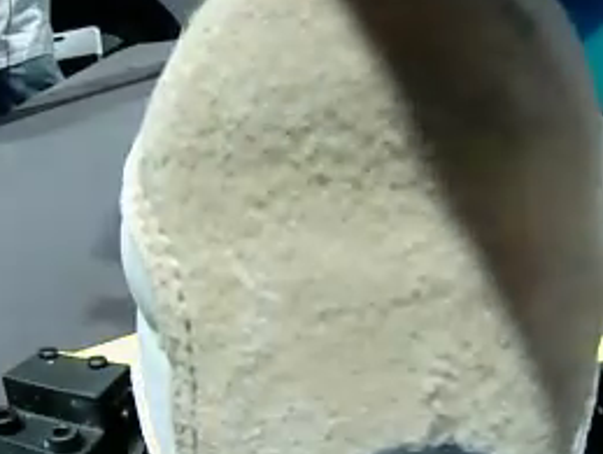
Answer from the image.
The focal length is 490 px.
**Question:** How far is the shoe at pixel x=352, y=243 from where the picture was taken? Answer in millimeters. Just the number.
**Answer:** 49

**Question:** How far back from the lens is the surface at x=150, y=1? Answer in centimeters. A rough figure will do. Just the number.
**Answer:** 234

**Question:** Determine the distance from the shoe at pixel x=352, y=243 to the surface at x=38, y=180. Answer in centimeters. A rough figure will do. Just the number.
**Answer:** 33

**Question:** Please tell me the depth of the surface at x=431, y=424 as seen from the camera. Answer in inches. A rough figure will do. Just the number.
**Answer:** 2

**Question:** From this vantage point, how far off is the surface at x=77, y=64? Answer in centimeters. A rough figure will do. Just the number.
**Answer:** 205

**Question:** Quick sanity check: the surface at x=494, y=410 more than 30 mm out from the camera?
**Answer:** Yes.

